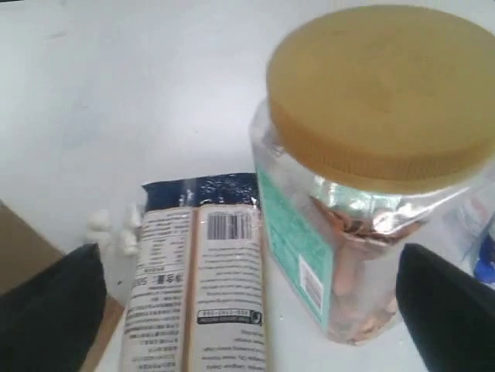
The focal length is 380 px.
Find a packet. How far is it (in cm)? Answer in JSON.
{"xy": [195, 319], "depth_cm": 22.3}
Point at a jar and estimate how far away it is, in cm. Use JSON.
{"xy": [373, 125], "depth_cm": 12.3}
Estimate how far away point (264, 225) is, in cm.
27.3
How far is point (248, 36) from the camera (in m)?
0.472
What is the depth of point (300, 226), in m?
0.171
